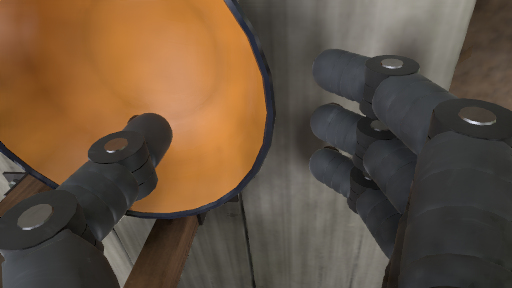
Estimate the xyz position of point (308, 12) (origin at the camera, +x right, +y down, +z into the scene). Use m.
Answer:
(0.030, -0.075, 0.182)

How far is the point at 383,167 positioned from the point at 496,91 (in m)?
1.161

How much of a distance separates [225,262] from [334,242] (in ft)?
0.400

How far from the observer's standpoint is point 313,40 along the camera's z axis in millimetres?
191

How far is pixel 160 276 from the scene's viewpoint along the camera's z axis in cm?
20.2

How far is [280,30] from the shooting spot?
190 mm

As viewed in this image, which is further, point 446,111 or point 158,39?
point 158,39

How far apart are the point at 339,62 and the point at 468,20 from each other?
0.379 feet

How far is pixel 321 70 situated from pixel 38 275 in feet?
0.326

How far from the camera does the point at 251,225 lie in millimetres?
303

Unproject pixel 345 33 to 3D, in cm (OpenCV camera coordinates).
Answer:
(5.2, -6.4, 18.6)

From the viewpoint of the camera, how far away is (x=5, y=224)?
8.5 centimetres

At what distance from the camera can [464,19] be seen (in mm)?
173

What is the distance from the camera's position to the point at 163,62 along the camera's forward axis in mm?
209

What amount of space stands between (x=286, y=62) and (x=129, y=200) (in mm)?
133

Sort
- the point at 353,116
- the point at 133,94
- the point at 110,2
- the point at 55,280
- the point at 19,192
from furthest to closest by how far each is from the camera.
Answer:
1. the point at 19,192
2. the point at 133,94
3. the point at 110,2
4. the point at 353,116
5. the point at 55,280

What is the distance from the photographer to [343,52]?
11.1 cm

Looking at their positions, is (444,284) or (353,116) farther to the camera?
(353,116)

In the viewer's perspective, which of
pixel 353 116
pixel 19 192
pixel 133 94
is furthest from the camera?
pixel 19 192

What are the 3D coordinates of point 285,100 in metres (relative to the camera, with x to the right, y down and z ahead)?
(0.020, -0.030, 0.218)

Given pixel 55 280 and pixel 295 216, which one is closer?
pixel 55 280

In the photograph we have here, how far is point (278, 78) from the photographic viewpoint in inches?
8.22

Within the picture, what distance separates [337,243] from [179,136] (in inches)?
7.09
